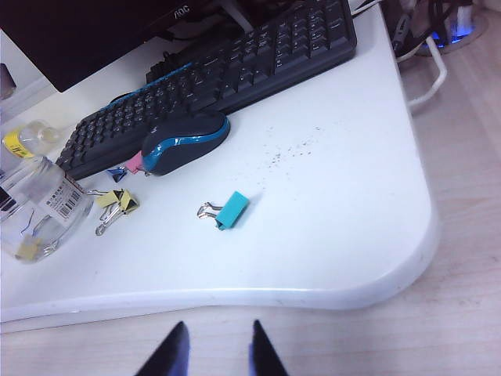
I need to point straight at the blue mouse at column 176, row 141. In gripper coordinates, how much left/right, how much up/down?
2.8 inches to the left, 2.3 inches down
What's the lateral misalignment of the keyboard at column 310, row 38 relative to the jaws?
2.3 inches to the right
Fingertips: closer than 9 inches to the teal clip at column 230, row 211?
Yes
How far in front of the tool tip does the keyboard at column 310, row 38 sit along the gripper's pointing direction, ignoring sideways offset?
Approx. 12.7 inches
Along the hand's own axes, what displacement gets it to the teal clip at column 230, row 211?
0.4 inches to the left, 2.4 inches down, 5.4 inches forward
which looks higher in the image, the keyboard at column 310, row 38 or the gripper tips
The keyboard at column 310, row 38
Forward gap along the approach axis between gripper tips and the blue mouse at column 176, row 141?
Approx. 9.8 inches
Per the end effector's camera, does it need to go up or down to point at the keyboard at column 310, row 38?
Up
